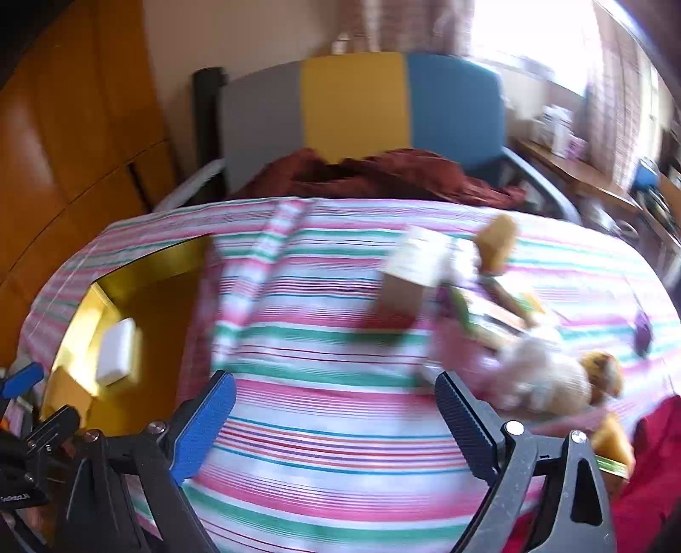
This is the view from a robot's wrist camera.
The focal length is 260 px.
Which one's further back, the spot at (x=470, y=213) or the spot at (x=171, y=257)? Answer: My answer is the spot at (x=470, y=213).
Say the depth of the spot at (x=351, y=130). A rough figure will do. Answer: That's 78 centimetres.
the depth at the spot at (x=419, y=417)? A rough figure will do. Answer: The spot at (x=419, y=417) sits about 19 centimetres away.
